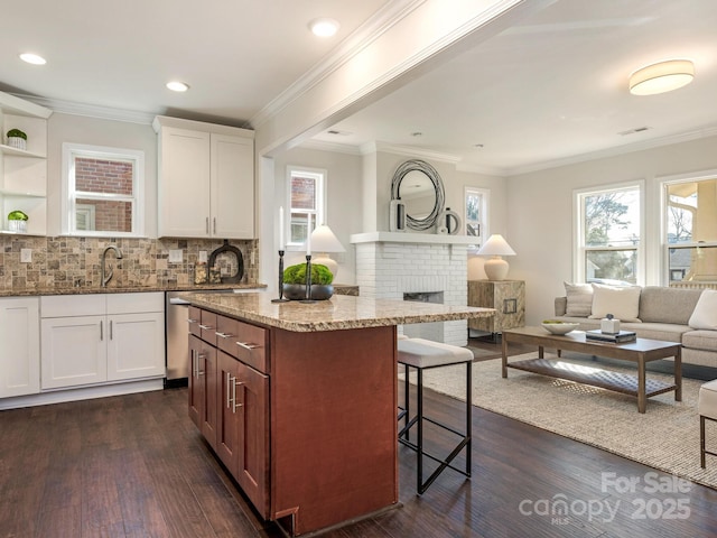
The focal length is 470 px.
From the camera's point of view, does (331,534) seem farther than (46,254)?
No

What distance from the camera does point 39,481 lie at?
2.32m

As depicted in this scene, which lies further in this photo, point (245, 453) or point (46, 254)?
point (46, 254)

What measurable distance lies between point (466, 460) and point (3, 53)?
155 inches

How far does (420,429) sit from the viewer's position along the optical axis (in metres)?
2.21

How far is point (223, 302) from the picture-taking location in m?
2.36

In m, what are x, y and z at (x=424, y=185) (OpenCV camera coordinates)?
(0.85, -1.08, 6.04)

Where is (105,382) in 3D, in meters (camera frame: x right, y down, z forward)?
(-2.06, 0.93, 3.81)

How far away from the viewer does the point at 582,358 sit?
5.32 meters

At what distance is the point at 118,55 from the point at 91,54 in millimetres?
183

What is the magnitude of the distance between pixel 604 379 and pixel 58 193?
4913 millimetres

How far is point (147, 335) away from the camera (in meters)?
3.96

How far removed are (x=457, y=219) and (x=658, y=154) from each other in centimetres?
243

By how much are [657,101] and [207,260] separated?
14.8ft

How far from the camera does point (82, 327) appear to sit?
3709 mm

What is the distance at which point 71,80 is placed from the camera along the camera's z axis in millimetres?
3645

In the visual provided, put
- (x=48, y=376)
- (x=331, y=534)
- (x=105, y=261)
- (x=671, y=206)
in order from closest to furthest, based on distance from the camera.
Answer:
1. (x=331, y=534)
2. (x=48, y=376)
3. (x=105, y=261)
4. (x=671, y=206)

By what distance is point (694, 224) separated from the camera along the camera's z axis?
525cm

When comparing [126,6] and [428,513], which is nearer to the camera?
[428,513]

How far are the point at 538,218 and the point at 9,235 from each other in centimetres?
634

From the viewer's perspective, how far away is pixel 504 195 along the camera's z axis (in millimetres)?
7336

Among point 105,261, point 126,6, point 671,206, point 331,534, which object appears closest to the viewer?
point 331,534

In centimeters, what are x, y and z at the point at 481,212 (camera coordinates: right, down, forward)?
(187, -86, 714)
